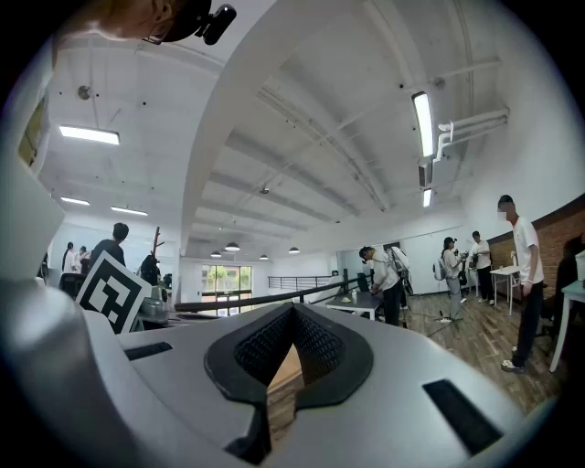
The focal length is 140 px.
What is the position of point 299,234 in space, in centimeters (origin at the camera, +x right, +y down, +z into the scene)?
(30.0, -2.1, 747.6)

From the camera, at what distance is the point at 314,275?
6.594m

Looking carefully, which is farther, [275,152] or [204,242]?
[204,242]

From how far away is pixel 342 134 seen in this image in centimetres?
202.7

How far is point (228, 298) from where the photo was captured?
6204 millimetres

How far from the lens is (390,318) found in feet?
5.315

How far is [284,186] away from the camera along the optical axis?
3.834 m

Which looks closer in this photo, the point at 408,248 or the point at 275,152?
the point at 275,152

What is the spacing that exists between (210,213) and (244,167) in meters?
2.635

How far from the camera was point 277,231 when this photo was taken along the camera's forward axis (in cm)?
684.4

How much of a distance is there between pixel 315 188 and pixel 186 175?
3.198 m

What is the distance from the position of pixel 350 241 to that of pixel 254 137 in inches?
209.64

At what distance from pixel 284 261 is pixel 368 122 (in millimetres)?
6807

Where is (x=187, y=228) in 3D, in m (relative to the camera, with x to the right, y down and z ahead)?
(-2.254, -0.126, 2.497)

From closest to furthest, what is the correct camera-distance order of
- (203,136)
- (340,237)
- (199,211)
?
1. (203,136)
2. (199,211)
3. (340,237)

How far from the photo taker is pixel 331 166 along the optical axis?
119.41 inches

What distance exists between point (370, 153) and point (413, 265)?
4375 mm

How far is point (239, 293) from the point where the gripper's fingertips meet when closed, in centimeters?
756.4

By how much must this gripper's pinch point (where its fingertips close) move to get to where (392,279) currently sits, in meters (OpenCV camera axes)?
(1.418, 0.582, 1.562)

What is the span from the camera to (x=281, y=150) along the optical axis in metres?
2.534

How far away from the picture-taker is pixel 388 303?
5.544ft

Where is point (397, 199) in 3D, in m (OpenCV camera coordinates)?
(3.838, -1.309, 4.323)

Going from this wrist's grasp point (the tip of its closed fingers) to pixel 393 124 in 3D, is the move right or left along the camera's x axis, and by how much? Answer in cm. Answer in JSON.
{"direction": "right", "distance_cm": 171.9}

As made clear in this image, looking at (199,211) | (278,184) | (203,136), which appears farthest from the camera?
(199,211)

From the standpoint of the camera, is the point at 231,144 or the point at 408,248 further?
the point at 408,248

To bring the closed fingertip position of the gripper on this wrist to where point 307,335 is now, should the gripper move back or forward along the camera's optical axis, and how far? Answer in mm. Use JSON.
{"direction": "back", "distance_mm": 21}

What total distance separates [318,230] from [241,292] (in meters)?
5.108
